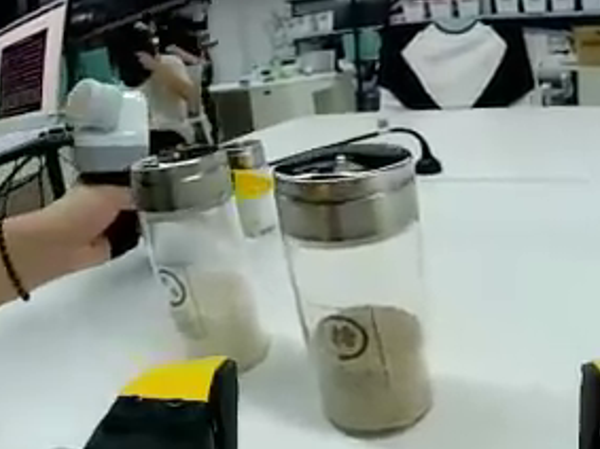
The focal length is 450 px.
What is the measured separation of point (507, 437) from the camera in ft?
0.54

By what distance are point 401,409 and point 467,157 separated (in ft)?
1.64

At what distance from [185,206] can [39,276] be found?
19.2 centimetres

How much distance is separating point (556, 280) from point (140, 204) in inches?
10.31

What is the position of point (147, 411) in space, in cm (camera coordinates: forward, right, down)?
(9.3, -3.7, 4.3)

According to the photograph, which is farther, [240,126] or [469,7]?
[469,7]

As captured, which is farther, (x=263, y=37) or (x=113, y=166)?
(x=263, y=37)

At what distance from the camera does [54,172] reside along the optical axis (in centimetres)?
88.0

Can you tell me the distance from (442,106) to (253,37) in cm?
517.8

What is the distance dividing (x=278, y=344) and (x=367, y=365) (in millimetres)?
110

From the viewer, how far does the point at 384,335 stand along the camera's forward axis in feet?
0.54

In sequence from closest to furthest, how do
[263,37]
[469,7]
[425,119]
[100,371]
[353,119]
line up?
1. [100,371]
2. [425,119]
3. [353,119]
4. [469,7]
5. [263,37]

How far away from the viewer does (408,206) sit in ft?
0.50

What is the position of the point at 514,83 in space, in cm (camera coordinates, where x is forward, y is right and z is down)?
(113.3, 60.6, -40.3)

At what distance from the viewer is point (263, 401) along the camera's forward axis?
222 mm

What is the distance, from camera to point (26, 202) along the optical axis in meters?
0.99

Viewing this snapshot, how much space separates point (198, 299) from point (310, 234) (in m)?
0.10

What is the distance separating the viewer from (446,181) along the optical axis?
1.699 ft

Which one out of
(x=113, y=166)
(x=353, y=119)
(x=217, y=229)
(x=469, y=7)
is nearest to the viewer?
(x=217, y=229)

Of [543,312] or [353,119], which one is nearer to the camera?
[543,312]

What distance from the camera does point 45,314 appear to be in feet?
1.12

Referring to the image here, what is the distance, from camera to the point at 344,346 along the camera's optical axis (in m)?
0.17

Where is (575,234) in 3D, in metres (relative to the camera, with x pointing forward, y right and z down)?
(0.321, 0.225, 0.013)
